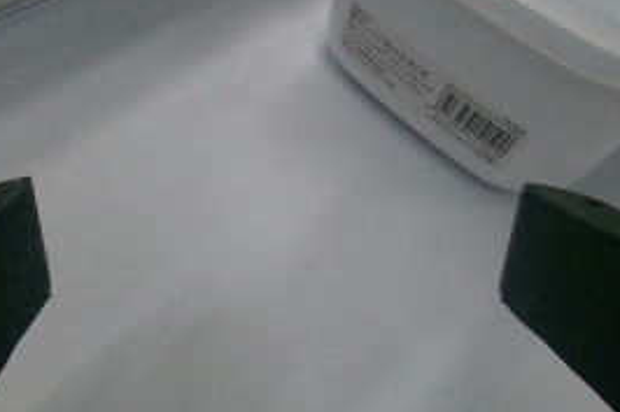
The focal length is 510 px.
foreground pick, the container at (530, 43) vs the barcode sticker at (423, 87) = container
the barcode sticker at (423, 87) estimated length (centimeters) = 7
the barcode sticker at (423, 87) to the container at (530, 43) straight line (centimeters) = 4
